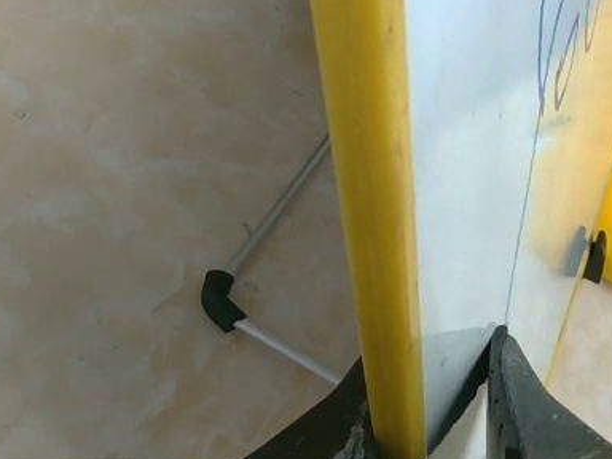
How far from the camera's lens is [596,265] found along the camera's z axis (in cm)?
37.9

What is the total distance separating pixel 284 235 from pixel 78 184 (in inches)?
3.35

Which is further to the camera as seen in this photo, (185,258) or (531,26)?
(185,258)

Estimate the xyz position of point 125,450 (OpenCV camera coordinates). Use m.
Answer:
(-0.060, 0.076, 0.246)

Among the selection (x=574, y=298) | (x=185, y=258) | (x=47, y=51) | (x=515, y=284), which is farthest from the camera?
(x=574, y=298)

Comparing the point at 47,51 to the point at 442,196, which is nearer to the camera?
the point at 442,196

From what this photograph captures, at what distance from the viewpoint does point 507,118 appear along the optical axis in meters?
0.107

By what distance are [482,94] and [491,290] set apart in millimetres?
45

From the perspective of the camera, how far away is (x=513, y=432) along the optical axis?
90mm

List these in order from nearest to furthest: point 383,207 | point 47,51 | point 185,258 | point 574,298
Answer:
point 383,207 < point 185,258 < point 47,51 < point 574,298

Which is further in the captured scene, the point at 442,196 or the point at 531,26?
the point at 531,26

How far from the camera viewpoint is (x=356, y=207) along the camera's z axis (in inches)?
2.78

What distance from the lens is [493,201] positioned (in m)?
0.109

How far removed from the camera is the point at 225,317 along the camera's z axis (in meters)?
0.284

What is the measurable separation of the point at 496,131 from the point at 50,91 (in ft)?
0.808

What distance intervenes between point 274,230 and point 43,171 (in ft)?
0.305

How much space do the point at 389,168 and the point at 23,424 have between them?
0.686 ft

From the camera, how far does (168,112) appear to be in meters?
0.325

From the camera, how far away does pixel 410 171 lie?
0.233ft

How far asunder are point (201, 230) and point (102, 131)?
0.187ft

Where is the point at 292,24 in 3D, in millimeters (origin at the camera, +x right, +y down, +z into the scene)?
(-5, -112, 390)

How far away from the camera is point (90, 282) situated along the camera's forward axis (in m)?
0.272

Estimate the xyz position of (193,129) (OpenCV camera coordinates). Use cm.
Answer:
(-4.8, -4.4, 32.7)
